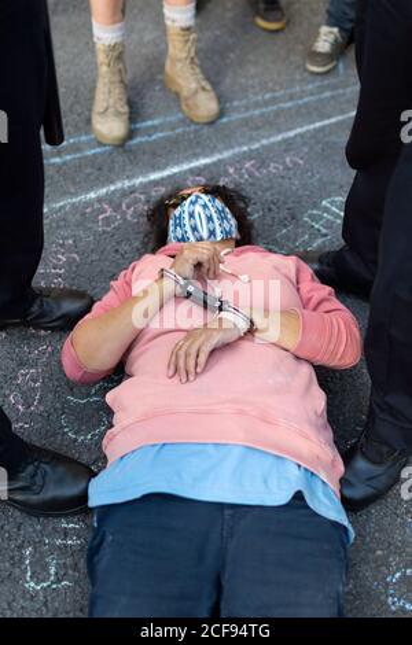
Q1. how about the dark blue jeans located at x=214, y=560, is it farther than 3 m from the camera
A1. No.

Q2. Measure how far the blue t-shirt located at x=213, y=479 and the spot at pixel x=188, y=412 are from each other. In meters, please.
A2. 0.13

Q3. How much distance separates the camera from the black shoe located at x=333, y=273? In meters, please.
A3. 2.52

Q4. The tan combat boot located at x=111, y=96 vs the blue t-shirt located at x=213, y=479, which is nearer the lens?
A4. blue t-shirt

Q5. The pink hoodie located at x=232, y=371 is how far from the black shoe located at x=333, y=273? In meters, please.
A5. 0.62

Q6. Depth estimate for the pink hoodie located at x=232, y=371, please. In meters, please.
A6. 1.98

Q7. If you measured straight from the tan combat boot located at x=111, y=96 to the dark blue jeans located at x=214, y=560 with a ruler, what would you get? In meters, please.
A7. 1.47

